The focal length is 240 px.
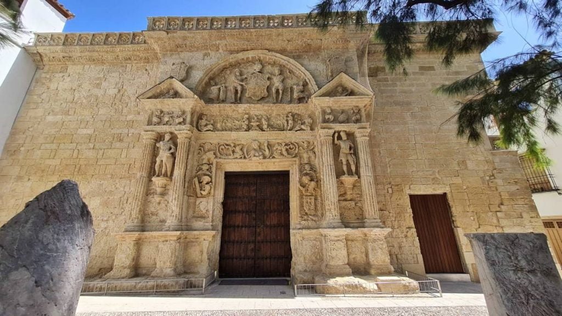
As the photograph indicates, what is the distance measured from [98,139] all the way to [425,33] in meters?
9.88

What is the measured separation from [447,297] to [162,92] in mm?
7299

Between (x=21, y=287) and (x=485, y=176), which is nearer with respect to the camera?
(x=21, y=287)

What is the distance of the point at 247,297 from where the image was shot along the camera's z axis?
389cm

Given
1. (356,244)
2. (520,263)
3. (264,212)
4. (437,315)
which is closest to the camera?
(520,263)

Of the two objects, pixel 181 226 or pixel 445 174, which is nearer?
pixel 181 226

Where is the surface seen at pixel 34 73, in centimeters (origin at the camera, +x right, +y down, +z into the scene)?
(-756, -259, 751)

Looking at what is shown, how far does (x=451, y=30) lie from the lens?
12.6 feet

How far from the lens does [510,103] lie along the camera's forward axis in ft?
10.8

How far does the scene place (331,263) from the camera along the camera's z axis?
4.68 m

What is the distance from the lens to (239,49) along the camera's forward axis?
22.3ft

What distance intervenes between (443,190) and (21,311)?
7358 mm

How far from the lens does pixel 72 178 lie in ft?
20.8

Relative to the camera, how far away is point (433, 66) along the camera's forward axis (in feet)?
24.5

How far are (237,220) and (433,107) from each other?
623cm

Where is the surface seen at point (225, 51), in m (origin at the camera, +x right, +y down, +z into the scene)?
(-1.54, -2.97, 6.84)

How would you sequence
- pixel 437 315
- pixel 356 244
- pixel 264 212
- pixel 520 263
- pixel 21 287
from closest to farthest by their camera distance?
1. pixel 21 287
2. pixel 520 263
3. pixel 437 315
4. pixel 356 244
5. pixel 264 212

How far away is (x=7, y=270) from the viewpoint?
128 cm

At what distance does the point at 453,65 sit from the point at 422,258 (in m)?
5.80

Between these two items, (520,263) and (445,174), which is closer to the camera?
(520,263)

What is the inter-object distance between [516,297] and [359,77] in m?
5.53

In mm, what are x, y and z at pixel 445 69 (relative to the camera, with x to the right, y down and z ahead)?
(4980, -2686, 7406)

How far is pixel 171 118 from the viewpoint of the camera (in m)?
5.95
